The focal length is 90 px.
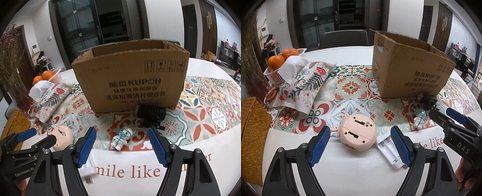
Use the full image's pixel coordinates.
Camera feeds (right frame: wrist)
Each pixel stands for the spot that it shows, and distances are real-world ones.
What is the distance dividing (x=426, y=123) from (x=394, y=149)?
12.0cm

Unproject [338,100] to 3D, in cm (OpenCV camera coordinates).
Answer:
(-5.8, -0.6, 24.1)

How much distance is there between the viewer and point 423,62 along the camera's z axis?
151 mm

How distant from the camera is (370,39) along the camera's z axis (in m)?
1.349

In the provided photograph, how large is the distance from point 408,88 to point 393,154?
0.530ft

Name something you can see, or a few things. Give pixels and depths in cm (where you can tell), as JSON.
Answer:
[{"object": "white battery charger", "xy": [390, 149], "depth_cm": 15.6}, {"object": "patterned runner", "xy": [349, 87], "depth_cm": 27.2}, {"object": "woven yellow box", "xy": [251, 133]}, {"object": "open cardboard box", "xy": [411, 71], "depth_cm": 17.1}, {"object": "fabric tissue pouch", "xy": [304, 84], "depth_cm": 19.7}]

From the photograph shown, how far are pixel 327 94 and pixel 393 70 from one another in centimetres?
18.6

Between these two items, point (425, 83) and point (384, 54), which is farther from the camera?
point (425, 83)

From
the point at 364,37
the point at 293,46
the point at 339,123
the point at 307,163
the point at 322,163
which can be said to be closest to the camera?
the point at 307,163

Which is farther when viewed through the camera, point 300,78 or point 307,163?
point 300,78

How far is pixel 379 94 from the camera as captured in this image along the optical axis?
0.254 metres

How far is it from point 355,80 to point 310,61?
31.2 centimetres

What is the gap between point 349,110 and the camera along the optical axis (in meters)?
0.220

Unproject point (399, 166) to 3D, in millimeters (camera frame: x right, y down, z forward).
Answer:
(68, 113, 125)

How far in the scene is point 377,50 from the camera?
0.218m

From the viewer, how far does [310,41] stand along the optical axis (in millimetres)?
1171

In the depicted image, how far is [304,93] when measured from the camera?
19.0 cm

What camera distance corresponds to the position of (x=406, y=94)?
236 millimetres
